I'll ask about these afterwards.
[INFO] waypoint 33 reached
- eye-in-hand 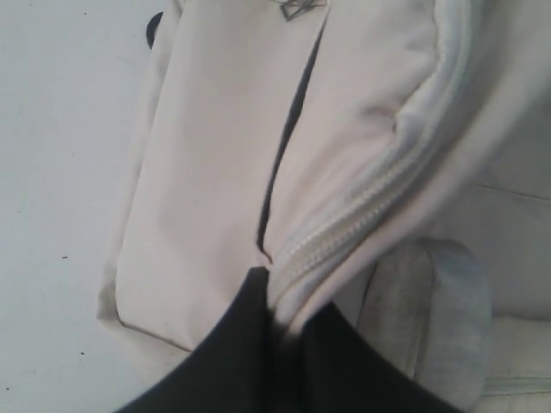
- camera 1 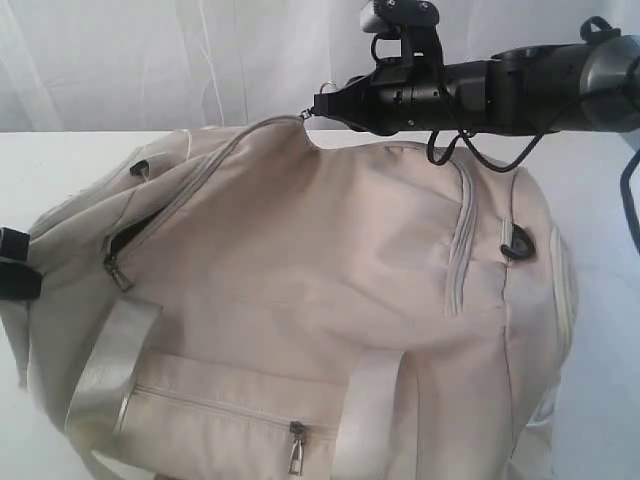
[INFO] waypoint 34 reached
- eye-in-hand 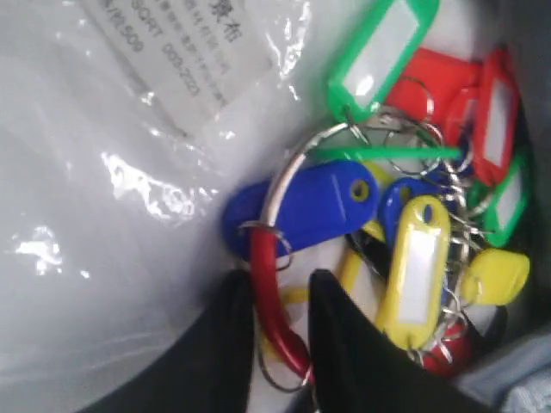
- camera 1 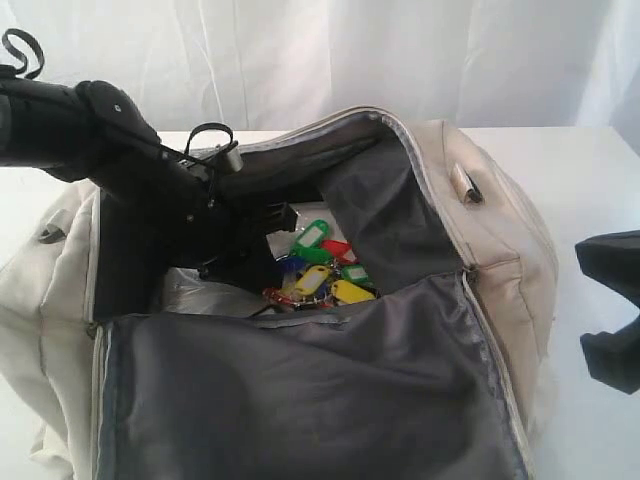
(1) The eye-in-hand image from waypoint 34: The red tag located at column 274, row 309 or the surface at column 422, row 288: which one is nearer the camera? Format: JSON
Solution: {"estimate": "red tag located at column 274, row 309"}
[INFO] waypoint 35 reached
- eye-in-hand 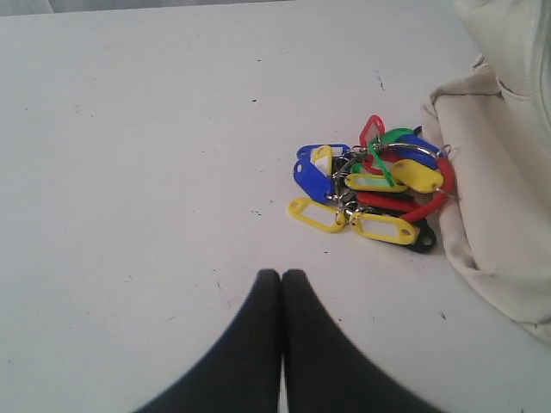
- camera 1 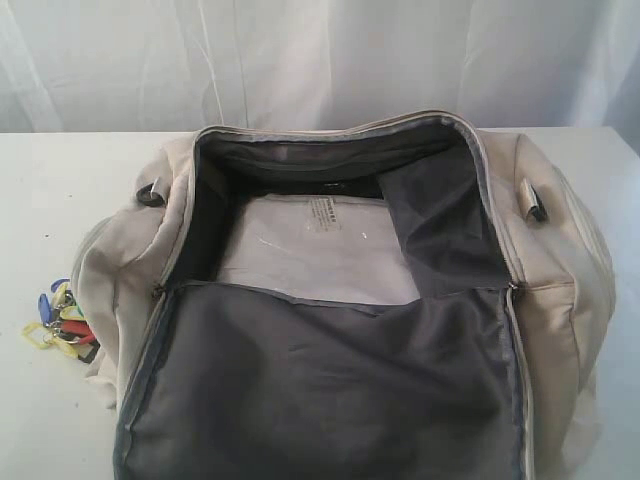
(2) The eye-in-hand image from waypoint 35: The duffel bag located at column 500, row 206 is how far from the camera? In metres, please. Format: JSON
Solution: {"estimate_m": 0.270}
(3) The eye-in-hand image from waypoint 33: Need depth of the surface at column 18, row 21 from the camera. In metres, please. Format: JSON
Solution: {"estimate_m": 0.245}
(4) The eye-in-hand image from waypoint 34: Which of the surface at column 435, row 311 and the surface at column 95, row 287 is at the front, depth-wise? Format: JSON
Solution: {"estimate": "surface at column 95, row 287"}
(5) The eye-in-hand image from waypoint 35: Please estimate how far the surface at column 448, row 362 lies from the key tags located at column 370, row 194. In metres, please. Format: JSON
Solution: {"estimate_m": 0.124}
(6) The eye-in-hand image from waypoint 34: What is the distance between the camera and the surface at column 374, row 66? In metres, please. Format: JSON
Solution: {"estimate_m": 0.113}
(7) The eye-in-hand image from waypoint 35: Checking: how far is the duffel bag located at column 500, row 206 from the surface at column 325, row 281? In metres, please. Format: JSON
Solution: {"estimate_m": 0.120}
